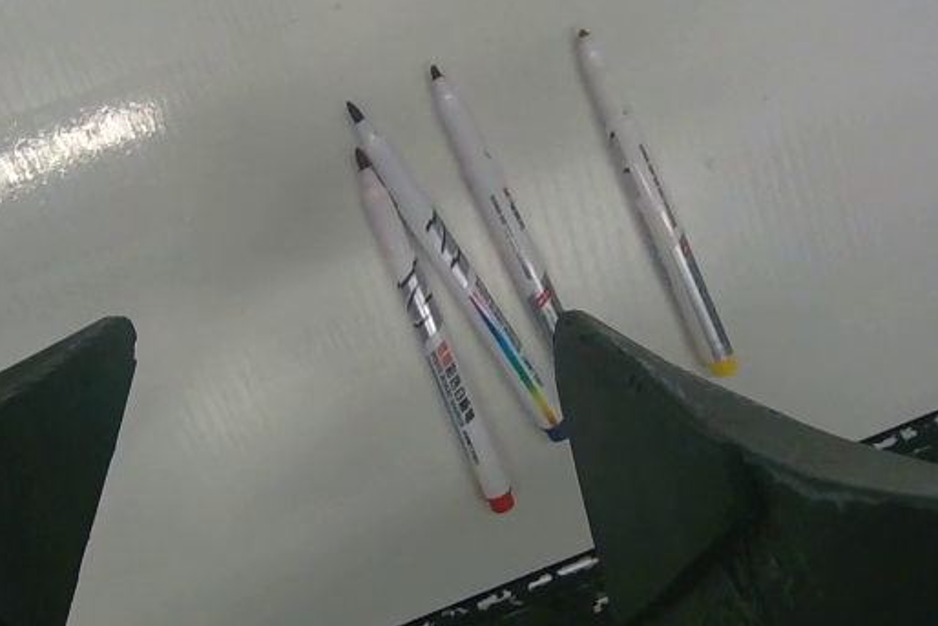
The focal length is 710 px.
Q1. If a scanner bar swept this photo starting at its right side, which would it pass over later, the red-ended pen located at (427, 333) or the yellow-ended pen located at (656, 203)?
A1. the red-ended pen

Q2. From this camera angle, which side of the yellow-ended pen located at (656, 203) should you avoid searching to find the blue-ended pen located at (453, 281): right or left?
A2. right

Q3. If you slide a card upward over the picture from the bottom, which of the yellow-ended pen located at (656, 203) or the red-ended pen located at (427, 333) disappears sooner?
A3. the red-ended pen

